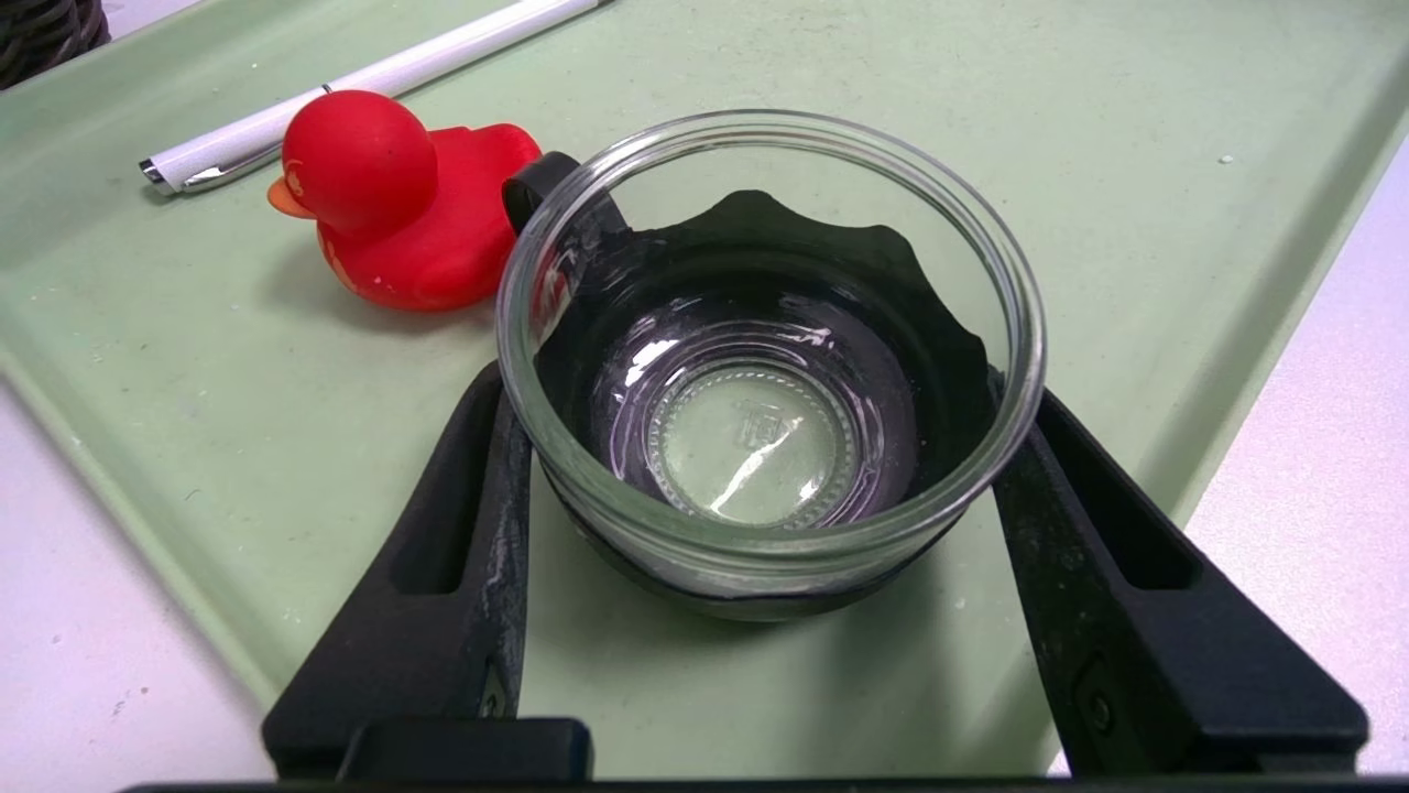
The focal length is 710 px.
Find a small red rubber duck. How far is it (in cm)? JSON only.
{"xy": [393, 183], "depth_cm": 13.4}
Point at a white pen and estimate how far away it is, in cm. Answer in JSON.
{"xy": [232, 150], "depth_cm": 17.5}
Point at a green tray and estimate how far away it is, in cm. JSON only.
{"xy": [242, 398], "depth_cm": 14.7}
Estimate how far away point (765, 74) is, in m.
0.201
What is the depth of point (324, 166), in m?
0.128
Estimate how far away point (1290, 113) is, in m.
0.194
